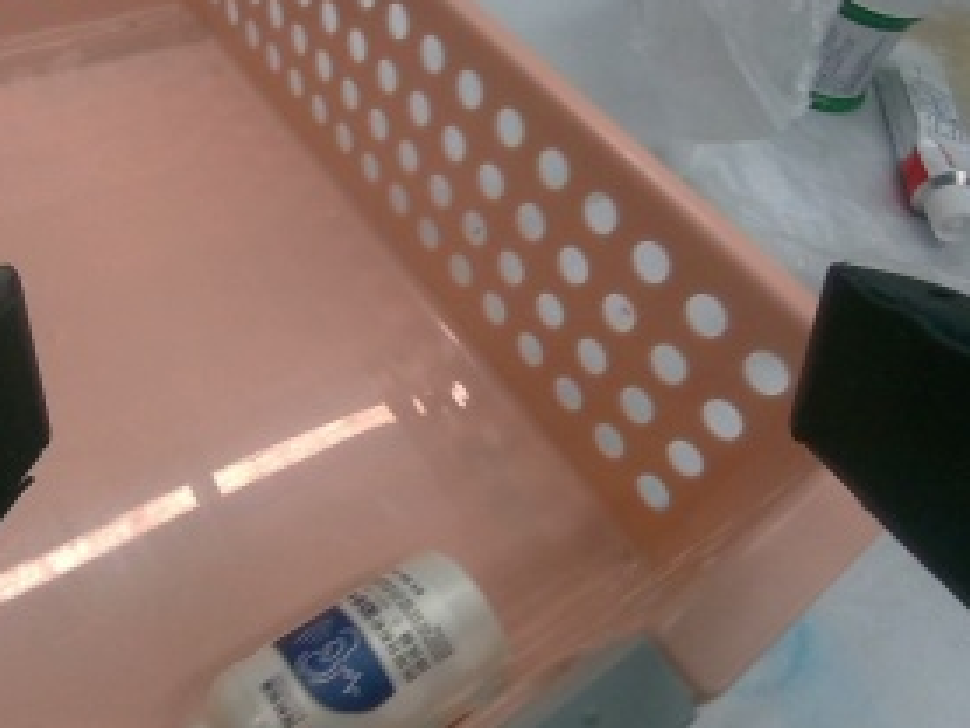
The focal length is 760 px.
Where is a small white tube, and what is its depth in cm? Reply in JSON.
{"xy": [929, 138], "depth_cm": 27.9}
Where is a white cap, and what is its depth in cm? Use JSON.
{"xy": [950, 204], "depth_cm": 25.9}
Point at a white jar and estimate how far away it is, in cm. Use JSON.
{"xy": [379, 673], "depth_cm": 13.3}
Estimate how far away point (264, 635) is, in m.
0.165
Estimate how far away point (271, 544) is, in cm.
17.7
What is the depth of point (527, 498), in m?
0.190
